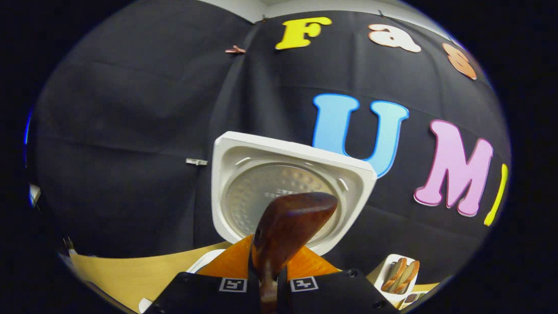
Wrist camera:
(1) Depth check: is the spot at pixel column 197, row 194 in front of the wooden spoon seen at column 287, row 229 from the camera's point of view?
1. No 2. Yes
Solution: 1
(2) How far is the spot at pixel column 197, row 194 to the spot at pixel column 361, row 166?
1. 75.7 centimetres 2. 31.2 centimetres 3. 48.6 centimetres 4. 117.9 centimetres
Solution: 1
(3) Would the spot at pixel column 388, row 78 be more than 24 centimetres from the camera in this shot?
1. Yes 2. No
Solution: 1
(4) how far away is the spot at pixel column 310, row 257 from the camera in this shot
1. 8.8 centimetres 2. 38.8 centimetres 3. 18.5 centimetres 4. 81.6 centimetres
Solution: 1
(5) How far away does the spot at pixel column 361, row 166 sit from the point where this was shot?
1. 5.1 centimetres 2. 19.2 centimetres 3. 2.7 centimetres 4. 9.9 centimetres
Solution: 2
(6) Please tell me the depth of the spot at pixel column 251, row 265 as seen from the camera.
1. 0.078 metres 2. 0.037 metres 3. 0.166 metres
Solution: 1
